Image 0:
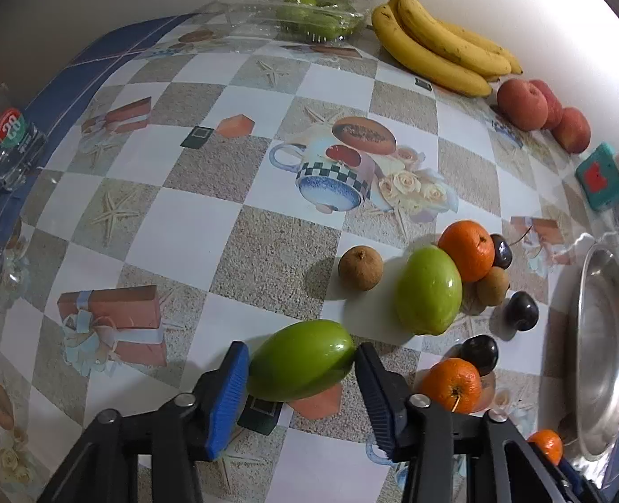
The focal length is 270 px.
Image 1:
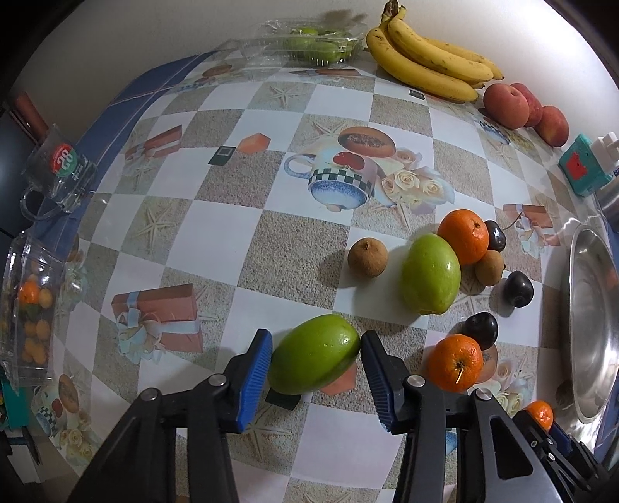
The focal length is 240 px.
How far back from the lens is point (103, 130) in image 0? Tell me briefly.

Approximately 198 mm.

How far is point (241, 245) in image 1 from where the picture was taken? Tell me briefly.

Around 167 mm.

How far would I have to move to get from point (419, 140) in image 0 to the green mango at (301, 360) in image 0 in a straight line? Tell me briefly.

Around 205 mm, point to point.

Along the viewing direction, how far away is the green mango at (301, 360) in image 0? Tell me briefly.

Looks like 107 mm.

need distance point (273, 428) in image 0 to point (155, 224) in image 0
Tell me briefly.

Somewhere around 151 mm.

